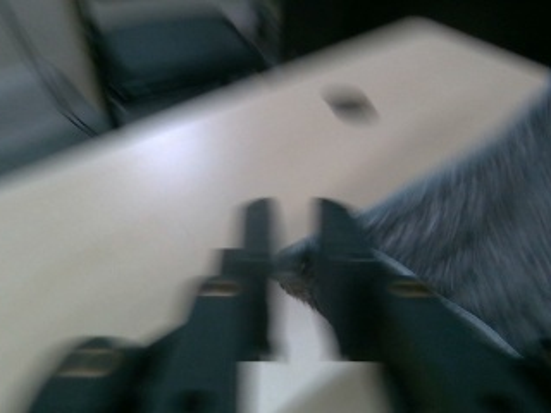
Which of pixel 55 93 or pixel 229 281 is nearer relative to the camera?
pixel 229 281

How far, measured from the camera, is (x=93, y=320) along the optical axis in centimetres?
22.2

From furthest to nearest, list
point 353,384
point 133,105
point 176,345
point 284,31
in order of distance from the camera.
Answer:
point 284,31, point 133,105, point 353,384, point 176,345

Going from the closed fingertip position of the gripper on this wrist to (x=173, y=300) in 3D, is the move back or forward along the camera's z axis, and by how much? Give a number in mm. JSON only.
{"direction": "forward", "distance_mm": 122}

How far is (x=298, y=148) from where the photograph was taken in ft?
1.143

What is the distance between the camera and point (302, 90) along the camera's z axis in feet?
1.378

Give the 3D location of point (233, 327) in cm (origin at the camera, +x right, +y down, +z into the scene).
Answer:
(-0.7, 2.0, 6.1)

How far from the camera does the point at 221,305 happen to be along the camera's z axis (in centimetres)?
6.7

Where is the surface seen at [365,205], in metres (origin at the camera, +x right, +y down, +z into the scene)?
(0.071, -0.001, 0.302)

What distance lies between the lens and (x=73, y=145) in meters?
1.356

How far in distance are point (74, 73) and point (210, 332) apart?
5.802 feet

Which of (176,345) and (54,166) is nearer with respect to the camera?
(176,345)

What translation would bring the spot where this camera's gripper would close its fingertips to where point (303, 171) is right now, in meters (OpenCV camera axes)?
(0.020, -0.038, 0.214)

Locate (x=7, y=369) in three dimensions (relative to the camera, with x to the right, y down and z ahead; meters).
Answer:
(-0.149, 0.091, 0.199)

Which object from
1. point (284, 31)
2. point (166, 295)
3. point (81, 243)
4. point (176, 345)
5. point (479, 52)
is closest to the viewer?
point (176, 345)

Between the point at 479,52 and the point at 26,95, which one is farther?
the point at 26,95

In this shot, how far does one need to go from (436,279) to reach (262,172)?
158 mm

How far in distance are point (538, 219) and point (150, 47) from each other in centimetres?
107.8

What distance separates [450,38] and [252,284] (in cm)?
58.9

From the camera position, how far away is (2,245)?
0.832 ft

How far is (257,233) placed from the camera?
0.091m

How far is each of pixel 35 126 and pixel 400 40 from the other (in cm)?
138.9

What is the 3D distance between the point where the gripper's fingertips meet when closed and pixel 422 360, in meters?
0.063

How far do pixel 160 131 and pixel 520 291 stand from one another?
31.7cm

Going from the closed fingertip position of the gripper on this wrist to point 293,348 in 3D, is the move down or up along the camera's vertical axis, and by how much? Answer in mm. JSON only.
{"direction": "down", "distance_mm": 76}

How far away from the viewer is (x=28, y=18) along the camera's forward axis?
1.310m

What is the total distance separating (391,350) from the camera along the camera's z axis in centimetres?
6.6
